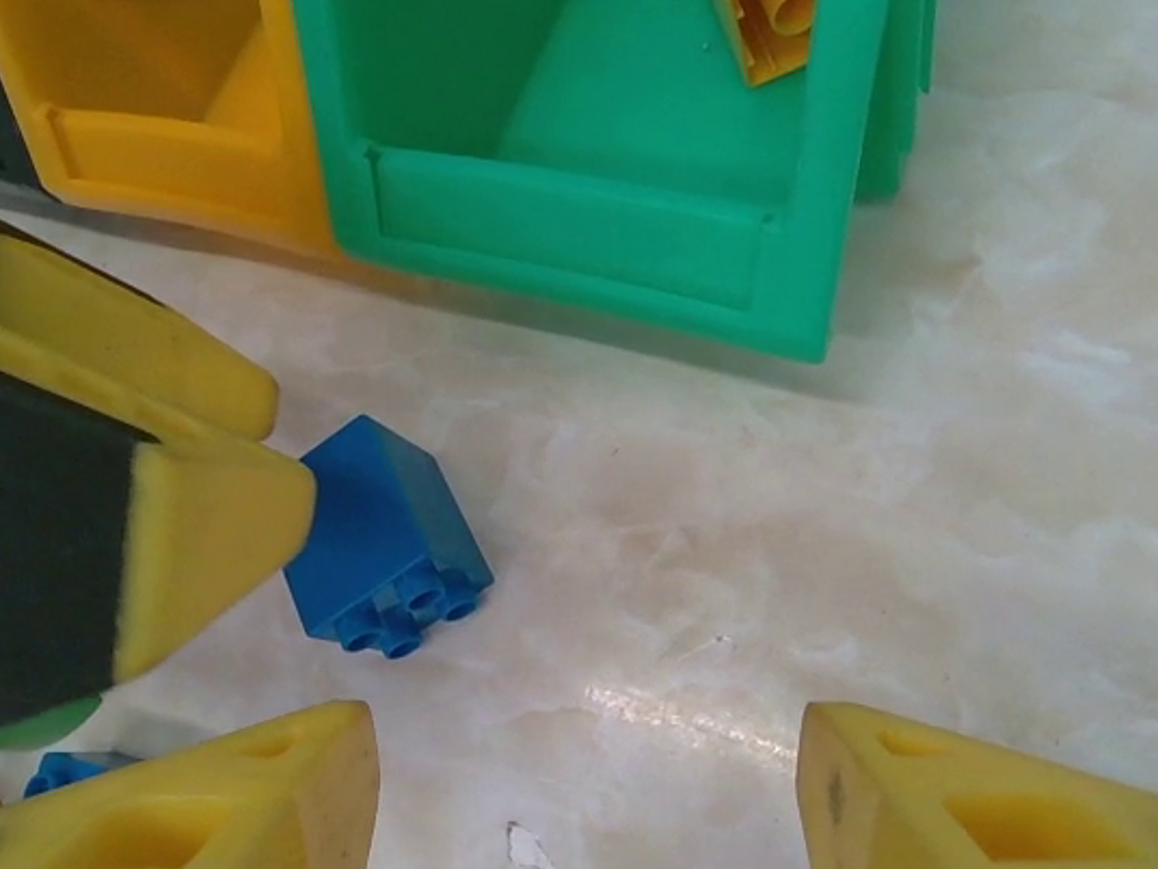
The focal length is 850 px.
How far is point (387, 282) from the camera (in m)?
0.242
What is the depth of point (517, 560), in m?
0.199
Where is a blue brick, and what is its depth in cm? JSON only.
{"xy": [394, 565], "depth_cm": 17.3}
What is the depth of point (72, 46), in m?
0.247
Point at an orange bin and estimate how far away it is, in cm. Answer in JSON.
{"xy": [135, 14], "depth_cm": 26.1}
